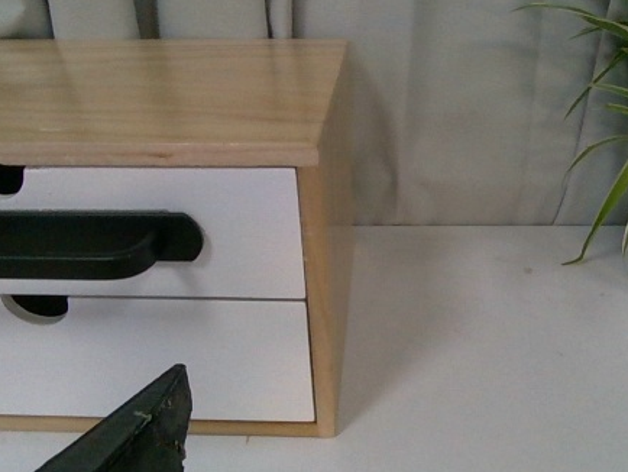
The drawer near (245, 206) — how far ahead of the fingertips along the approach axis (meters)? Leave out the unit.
0.191
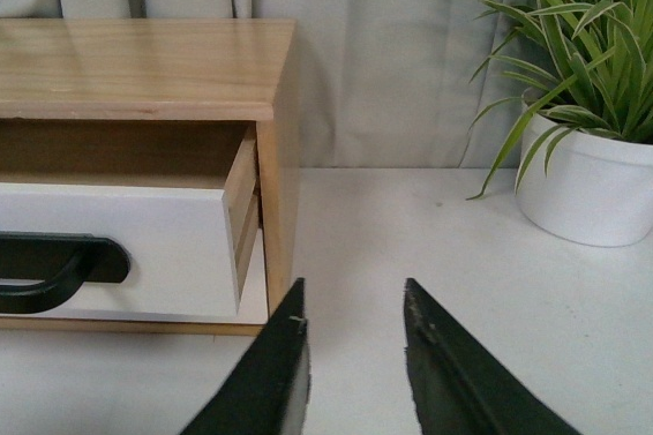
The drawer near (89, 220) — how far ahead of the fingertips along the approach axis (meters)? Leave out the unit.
0.108
